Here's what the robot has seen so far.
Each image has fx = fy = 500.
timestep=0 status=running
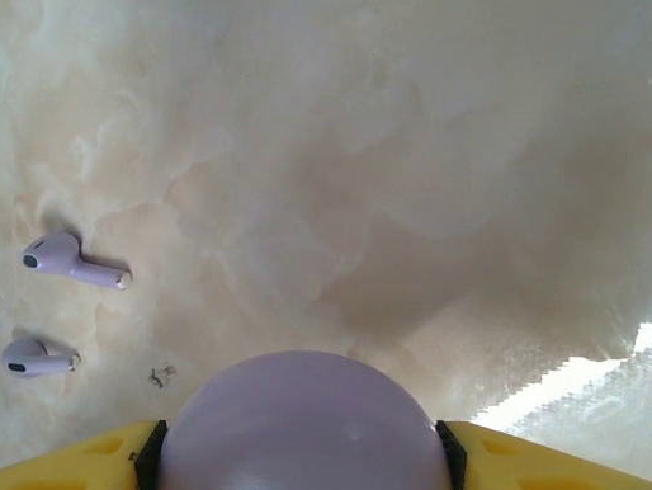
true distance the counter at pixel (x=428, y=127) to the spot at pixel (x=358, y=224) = 2.6 cm.
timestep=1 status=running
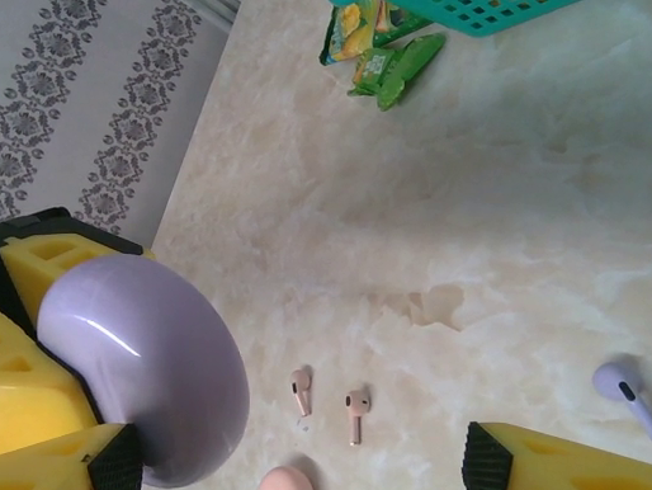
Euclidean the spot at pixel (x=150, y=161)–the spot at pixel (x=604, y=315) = 67.7 cm.
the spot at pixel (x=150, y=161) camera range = 75.5 cm.
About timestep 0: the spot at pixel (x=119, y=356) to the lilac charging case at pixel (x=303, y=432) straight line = 11.7 cm.
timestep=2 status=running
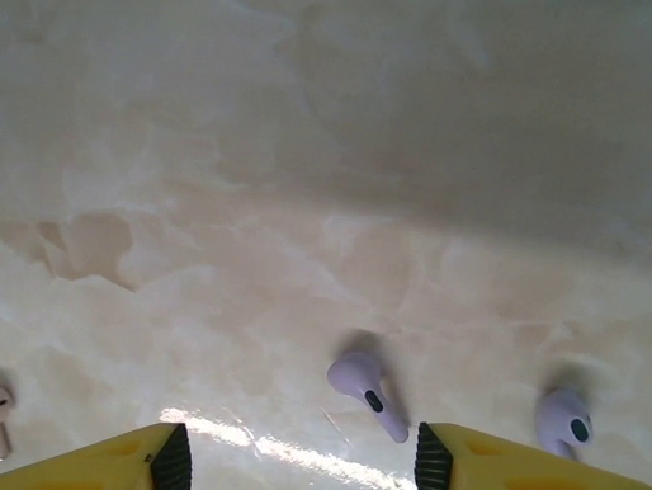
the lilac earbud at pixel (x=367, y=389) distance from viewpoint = 14.7 cm.
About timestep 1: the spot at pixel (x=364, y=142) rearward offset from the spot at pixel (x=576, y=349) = 17.7 cm.
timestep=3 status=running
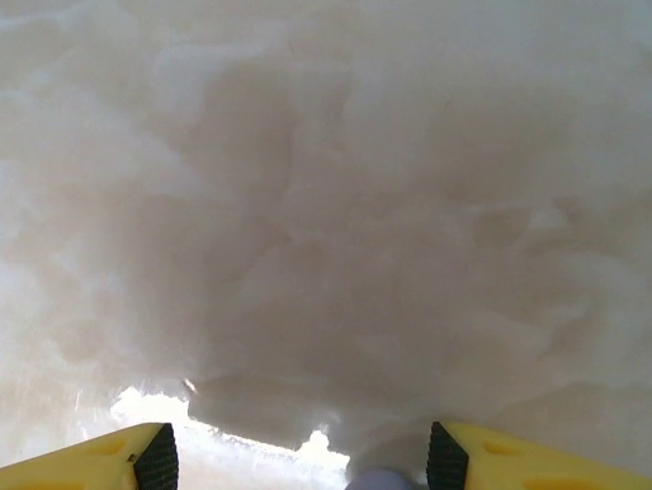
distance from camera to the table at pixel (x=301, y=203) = 9.4 cm.
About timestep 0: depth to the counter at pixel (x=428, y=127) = 10.0 cm.
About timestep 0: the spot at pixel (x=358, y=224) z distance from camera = 11.4 cm.
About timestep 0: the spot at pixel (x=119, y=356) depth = 16.7 cm.
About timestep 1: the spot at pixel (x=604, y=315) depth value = 22.8 cm.
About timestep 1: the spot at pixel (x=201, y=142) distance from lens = 69.7 cm.
